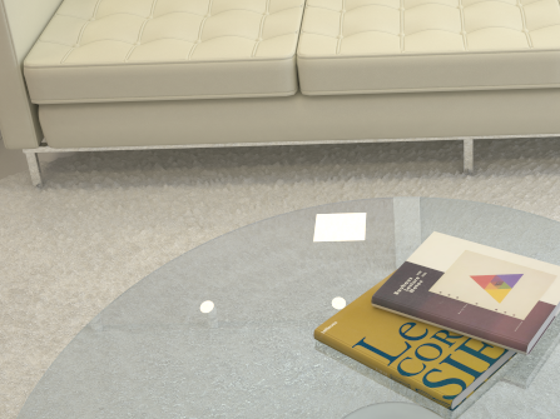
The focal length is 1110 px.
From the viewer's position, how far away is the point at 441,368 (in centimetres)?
195

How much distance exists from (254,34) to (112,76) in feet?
1.44

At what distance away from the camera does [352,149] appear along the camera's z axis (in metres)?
3.52

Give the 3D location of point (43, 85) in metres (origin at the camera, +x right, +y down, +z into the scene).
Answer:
(-0.67, -0.35, 3.25)

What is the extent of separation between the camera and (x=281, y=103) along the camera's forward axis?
323cm

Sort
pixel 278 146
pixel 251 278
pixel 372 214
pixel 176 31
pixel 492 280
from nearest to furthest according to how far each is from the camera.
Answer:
pixel 492 280, pixel 251 278, pixel 372 214, pixel 176 31, pixel 278 146

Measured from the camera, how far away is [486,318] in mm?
2017

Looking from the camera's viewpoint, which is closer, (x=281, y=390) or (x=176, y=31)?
(x=281, y=390)

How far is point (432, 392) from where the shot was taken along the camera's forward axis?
1.91 meters

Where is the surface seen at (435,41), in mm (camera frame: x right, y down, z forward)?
(443, -479, 3134)

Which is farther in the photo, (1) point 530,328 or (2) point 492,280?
(2) point 492,280

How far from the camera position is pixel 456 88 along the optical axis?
123 inches

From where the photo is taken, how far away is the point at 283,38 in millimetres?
3250

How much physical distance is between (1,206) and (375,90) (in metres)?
1.18

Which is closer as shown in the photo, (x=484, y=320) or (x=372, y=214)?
(x=484, y=320)

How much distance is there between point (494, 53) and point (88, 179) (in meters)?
1.32

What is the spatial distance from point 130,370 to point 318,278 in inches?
16.9

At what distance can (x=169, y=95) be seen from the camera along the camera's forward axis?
3.23 m

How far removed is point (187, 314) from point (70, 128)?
128 centimetres

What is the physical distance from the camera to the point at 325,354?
2.06 m

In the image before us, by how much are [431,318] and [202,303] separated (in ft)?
1.56

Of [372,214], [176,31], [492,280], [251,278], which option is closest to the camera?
[492,280]

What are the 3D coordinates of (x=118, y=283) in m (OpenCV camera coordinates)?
(-0.43, 0.20, 3.01)
